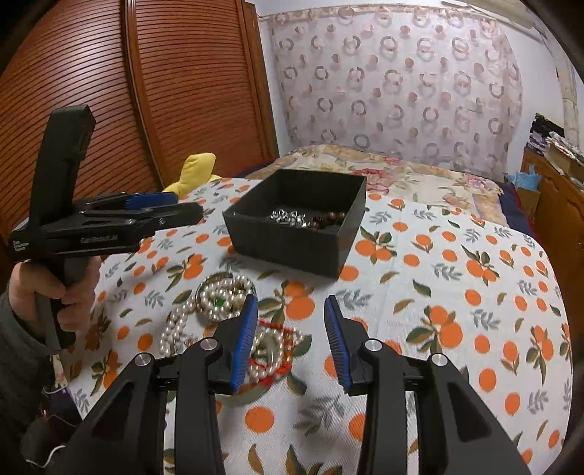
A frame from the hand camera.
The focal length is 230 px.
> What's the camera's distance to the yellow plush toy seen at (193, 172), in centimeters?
Maybe 59.1 centimeters.
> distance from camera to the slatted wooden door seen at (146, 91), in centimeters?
Roughly 57.0 centimeters.
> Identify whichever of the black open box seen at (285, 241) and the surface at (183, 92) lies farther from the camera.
That's the surface at (183, 92).
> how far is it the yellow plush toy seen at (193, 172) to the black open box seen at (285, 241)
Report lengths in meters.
Close to 0.516 meters.
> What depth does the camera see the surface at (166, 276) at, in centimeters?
It's roughly 25.2 centimeters from the lens.
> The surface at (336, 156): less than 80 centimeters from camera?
no
